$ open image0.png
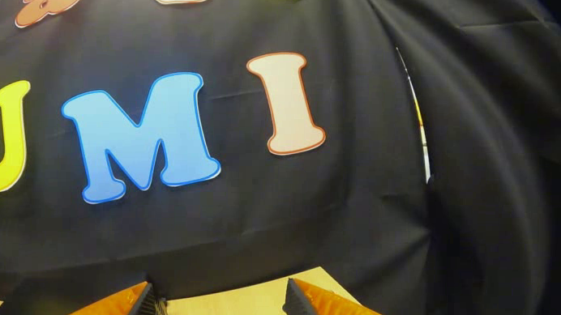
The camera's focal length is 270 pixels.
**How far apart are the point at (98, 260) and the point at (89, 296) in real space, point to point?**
14.9 cm.

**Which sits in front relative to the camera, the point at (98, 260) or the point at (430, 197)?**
The point at (98, 260).

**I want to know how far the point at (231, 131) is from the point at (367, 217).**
45.8 cm.

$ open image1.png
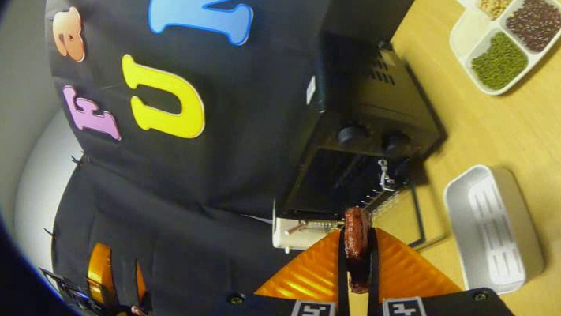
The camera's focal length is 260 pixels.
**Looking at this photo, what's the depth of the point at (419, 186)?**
33.9 cm.

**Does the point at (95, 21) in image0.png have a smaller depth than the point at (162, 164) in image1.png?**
Yep.

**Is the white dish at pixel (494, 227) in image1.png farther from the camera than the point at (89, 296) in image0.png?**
Nope.

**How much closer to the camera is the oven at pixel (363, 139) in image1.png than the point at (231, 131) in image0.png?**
30.7 cm.

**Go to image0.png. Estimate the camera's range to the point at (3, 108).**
34.6 cm.

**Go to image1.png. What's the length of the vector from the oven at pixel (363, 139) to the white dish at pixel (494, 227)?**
18.7 cm.

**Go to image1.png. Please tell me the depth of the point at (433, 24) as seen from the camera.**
31.4 cm.

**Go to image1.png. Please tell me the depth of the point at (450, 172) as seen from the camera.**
27.4 cm.

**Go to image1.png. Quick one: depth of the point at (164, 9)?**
48.1 cm.

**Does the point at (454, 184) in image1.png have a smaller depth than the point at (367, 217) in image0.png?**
Yep.

